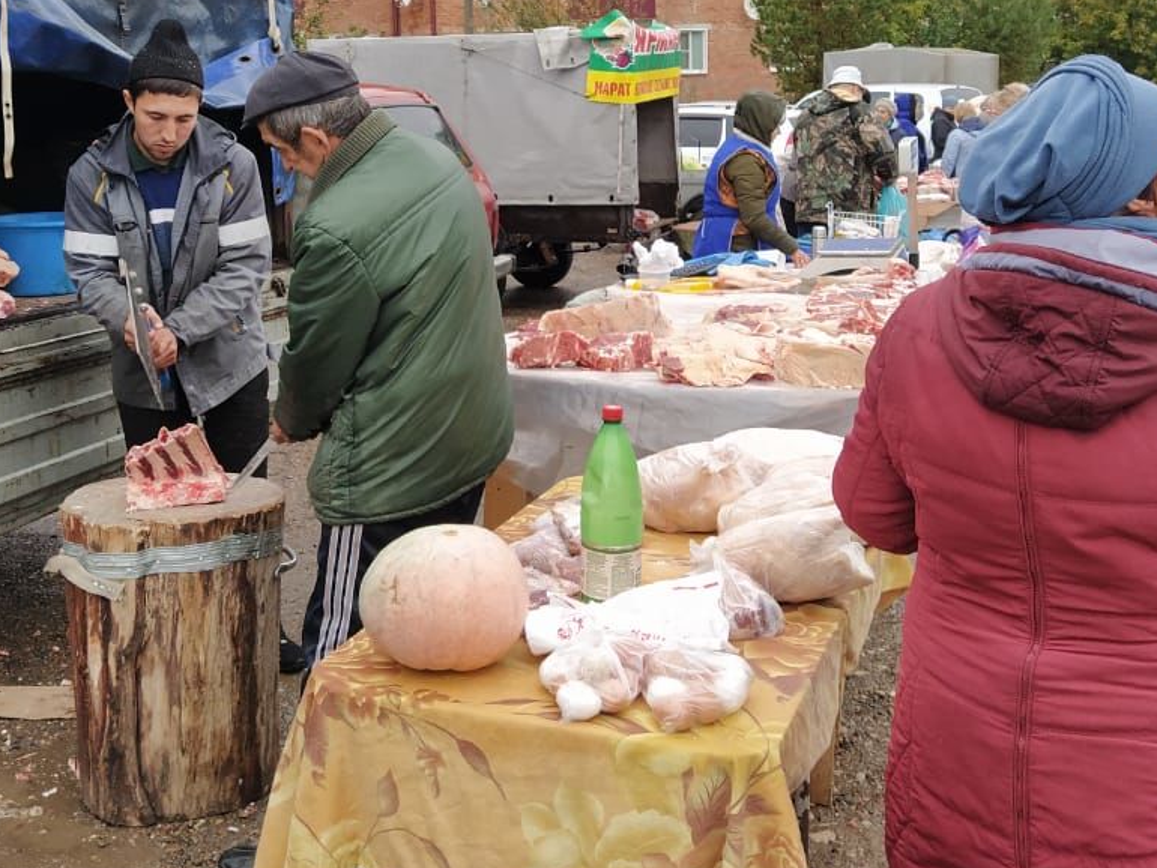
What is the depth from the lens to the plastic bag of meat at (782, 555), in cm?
267.4
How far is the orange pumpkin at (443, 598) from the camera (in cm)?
235.9
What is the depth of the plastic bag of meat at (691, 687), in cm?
220.1
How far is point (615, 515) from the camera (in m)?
2.707
